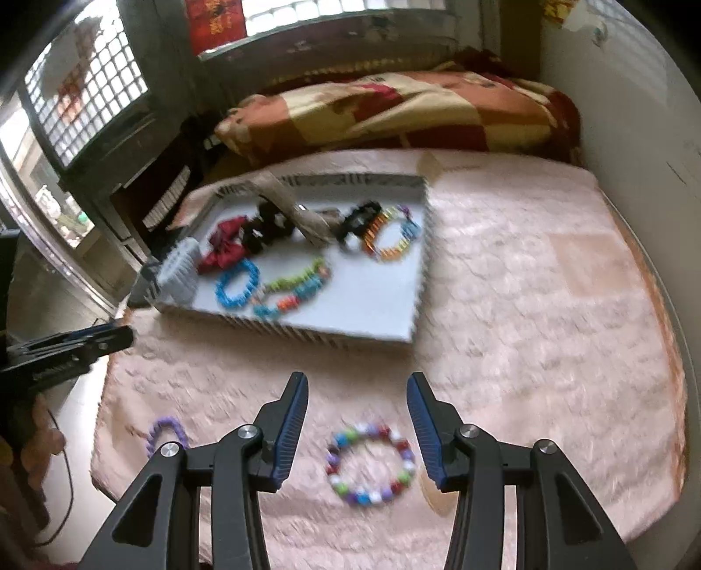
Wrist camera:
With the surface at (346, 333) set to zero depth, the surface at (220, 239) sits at 112 millimeters.
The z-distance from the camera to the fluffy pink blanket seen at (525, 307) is 231 millimeters.
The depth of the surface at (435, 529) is 149 millimeters.
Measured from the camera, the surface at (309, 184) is 347 millimeters away.
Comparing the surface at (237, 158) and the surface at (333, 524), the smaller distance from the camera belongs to the surface at (333, 524).
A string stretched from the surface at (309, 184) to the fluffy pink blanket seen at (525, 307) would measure 312 millimeters.
